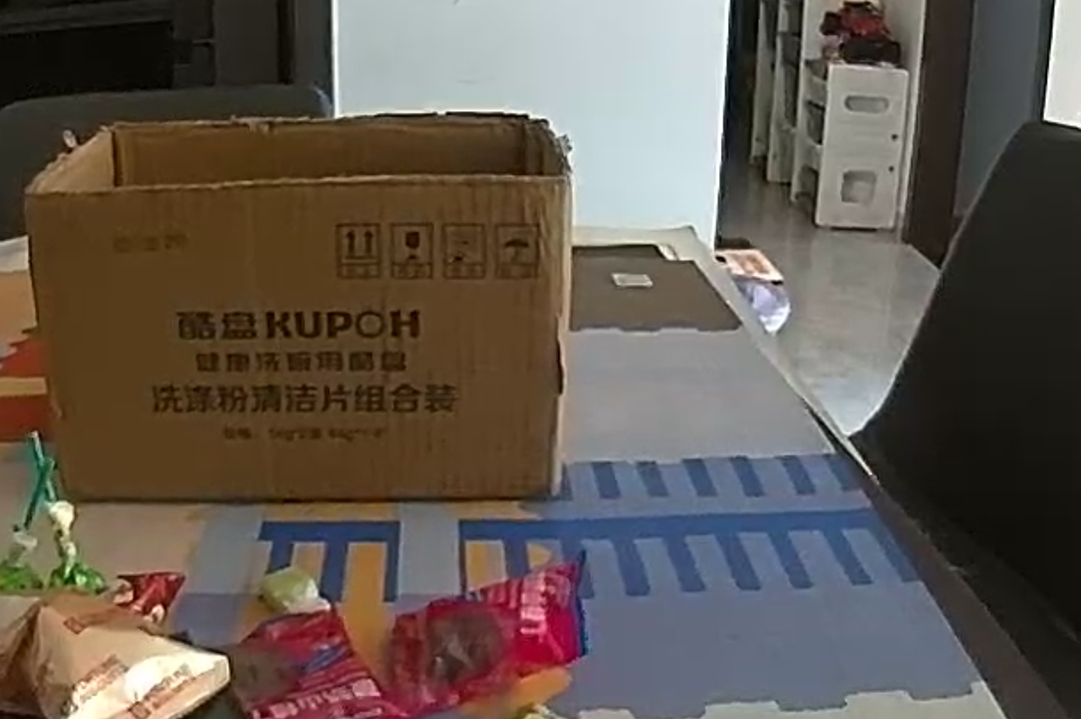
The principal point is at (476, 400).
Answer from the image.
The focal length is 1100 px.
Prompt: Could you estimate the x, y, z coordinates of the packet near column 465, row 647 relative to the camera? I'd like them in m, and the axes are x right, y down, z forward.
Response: (-0.011, 0.074, 0.369)

